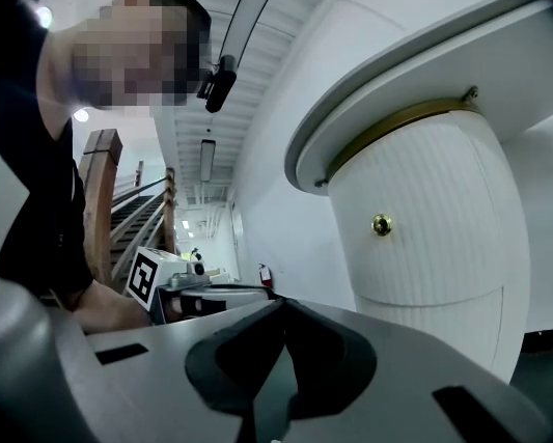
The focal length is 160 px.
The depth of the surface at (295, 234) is 137.9 centimetres.
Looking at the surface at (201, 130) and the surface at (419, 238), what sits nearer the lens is the surface at (419, 238).
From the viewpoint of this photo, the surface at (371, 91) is 13.1 centimetres away.
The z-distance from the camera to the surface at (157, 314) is 14.2 centimetres.
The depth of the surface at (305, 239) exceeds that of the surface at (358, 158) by 103.4 centimetres.
